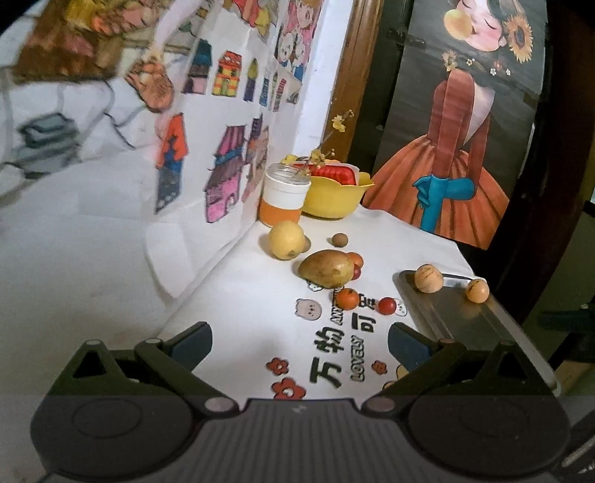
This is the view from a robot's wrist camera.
The distance separating the brownish-yellow mango at (326, 268) and the white printed cloth at (238, 297) is roughly 4.6 inches.
The distance separating the small brown longan at (339, 239) and the point at (309, 405) is roughly 17.6 inches.
The distance separating the yellow lemon at (286, 240) and the red cherry tomato at (387, 305) is roughly 6.6 inches.
The distance separating the point at (298, 321) and the point at (381, 43) is roughly 36.0 inches.
The distance separating the metal tray at (450, 320) and the yellow bowl at (337, 199) is roughly 12.6 inches.
